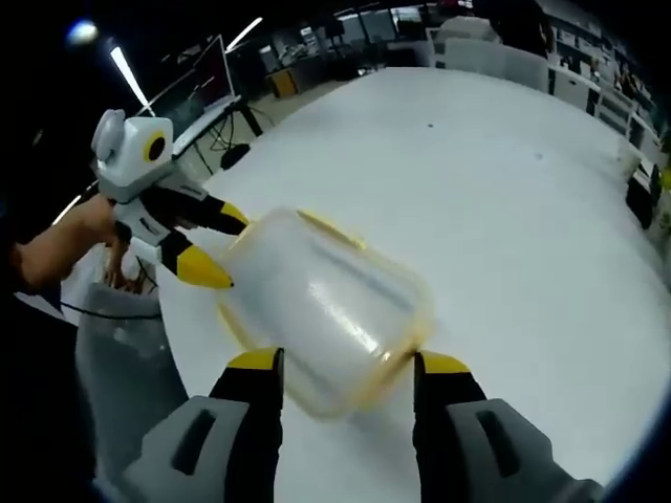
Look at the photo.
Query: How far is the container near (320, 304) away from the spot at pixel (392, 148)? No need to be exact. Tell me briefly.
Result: 11 inches
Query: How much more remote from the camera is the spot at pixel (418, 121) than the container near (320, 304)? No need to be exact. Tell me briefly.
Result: Close to 6 inches.
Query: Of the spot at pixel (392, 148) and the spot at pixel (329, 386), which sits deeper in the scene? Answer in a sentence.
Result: The spot at pixel (392, 148), it's more distant.
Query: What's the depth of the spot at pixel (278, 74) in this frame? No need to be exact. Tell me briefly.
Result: Approximately 132 inches.
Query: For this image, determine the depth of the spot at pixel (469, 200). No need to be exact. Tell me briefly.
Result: Approximately 9 inches.
